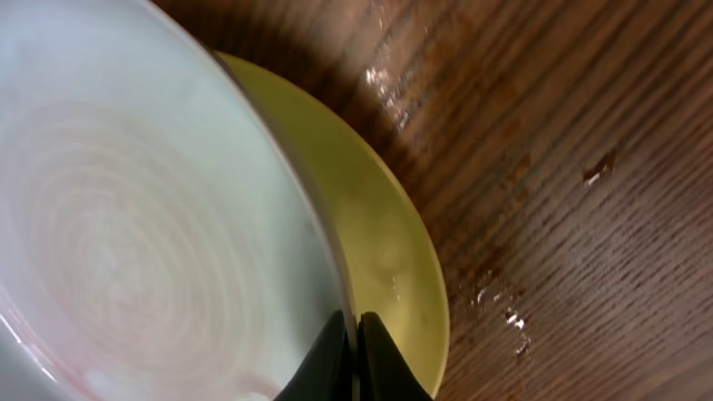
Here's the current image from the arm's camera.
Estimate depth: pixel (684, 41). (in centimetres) 9.2 cm
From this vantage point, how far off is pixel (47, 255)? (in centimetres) 14.0 cm
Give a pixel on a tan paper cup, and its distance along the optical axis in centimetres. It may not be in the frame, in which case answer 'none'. none
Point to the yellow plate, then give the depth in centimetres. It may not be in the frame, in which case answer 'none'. (383, 245), 12.3 cm
